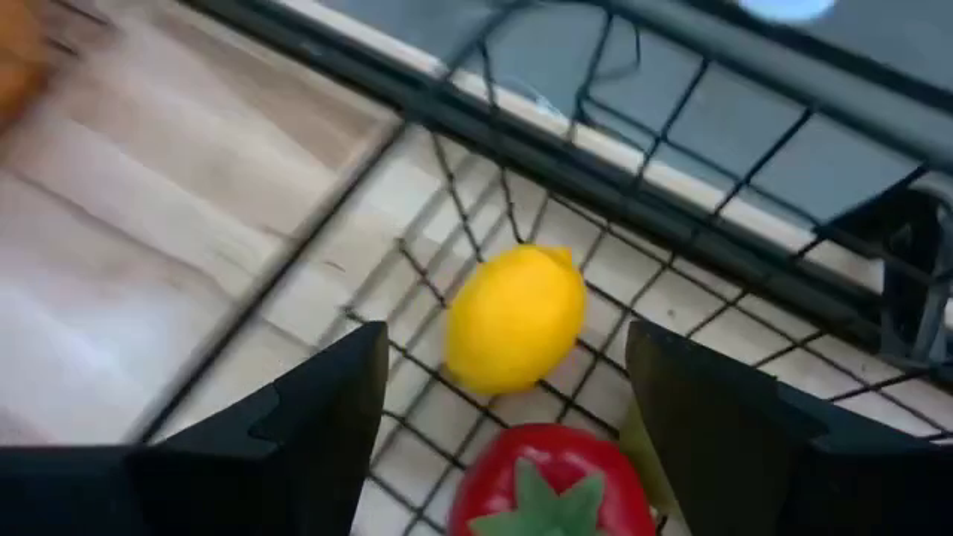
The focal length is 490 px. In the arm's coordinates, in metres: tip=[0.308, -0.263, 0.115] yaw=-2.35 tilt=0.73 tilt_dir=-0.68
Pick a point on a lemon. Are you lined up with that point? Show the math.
Lemon: at (514, 317)
Going straight down, the gripper lands at: (519, 390)
Error right in the image ≈ -0.001 m
Error up in the image ≈ 0.025 m
Image right, in the arm's axes = (cos(yaw), sin(yaw)) = (cos(-2.35), sin(-2.35)) = (-0.703, -0.711)
Image up, in the arm's axes = (-sin(yaw), cos(yaw)) = (0.711, -0.703)
Move = error right · image right + error up · image up = -0.001 · (-0.703, -0.711) + 0.025 · (0.711, -0.703) = (0.018, -0.017) m
Target = tip + move = (0.308, -0.263) + (0.018, -0.017) = (0.326, -0.280) m
Distance to move = √(0.018² + (-0.017)²) = 0.025 m
Lined up (within 0.02 m)? 0.025 ≥ 0.02, so no
